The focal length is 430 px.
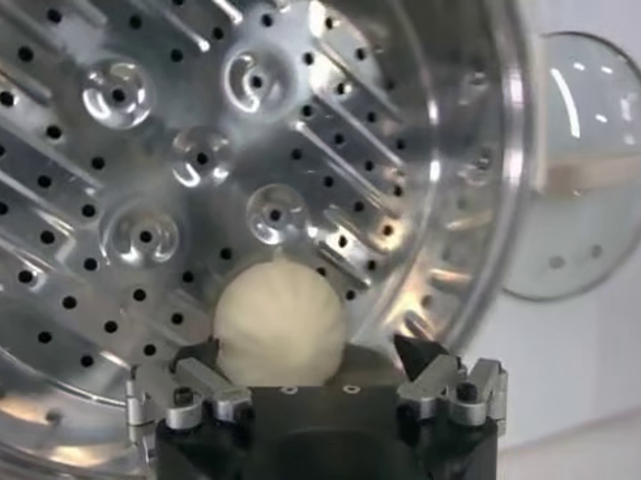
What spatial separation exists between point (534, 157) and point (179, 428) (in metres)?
0.191

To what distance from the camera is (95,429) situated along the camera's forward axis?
0.200 m

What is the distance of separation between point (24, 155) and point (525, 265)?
47.2 cm

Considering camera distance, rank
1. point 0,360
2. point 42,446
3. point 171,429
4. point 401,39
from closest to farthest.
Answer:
point 171,429
point 42,446
point 0,360
point 401,39

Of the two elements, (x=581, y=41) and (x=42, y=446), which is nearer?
(x=42, y=446)

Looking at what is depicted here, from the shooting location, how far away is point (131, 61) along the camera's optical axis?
209 millimetres

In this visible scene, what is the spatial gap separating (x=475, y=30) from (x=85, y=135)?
0.639 ft

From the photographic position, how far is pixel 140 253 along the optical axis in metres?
0.224

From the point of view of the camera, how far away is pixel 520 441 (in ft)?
1.728

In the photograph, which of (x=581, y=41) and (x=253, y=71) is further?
(x=581, y=41)

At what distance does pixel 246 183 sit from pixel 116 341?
0.112 m

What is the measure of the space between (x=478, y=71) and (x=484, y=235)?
8.1 centimetres

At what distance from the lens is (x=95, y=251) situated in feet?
0.713

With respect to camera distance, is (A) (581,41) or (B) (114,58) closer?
(B) (114,58)

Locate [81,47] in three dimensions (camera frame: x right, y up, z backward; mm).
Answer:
(-116, 94, -201)

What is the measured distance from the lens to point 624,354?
0.562m

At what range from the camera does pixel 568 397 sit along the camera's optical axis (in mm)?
542

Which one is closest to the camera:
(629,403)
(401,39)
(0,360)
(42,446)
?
(42,446)

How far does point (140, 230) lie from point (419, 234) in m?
0.159

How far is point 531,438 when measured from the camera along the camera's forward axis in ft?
1.749

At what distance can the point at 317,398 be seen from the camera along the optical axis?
0.159m

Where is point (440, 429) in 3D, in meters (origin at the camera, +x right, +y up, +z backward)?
(0.040, -0.064, -0.147)

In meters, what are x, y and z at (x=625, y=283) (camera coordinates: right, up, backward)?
(0.371, -0.054, -0.545)
